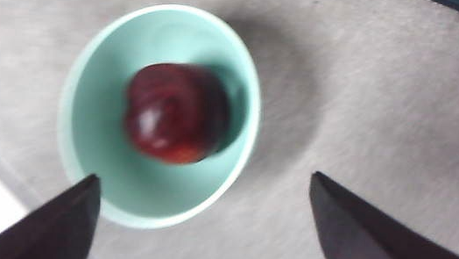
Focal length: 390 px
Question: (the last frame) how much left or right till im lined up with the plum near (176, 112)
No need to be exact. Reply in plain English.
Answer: Something like 15 mm left.

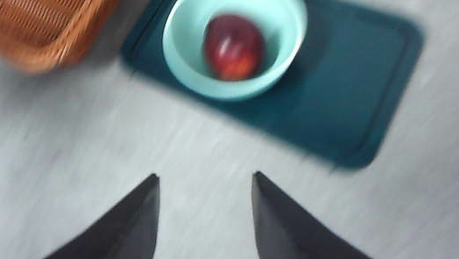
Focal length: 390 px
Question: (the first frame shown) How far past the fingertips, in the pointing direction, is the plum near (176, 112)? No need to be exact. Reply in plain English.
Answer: Close to 88 mm.

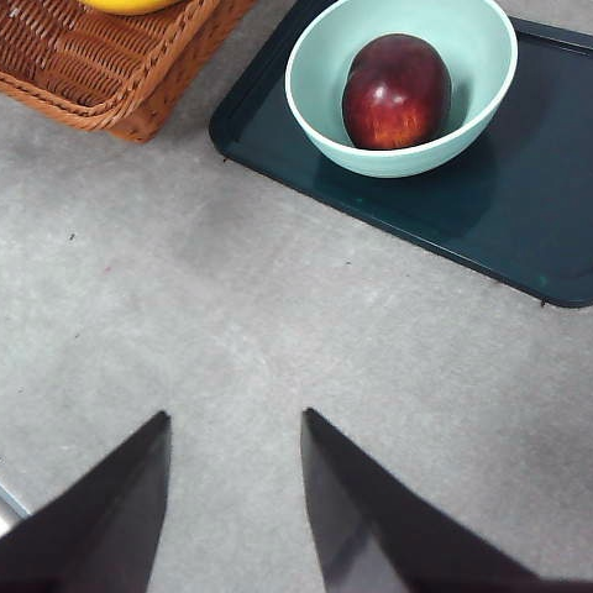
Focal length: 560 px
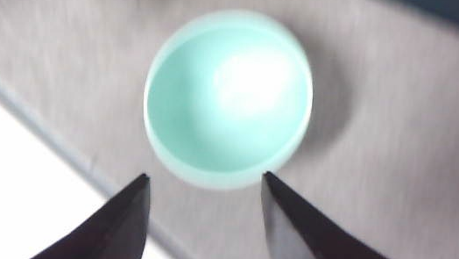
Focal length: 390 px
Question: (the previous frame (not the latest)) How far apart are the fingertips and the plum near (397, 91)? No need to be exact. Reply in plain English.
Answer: Around 234 mm to the plum near (397, 91).

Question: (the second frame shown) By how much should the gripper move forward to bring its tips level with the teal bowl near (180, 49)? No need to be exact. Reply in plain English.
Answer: About 241 mm, forward only.

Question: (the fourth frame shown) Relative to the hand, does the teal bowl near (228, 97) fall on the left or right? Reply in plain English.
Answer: I'd say right.

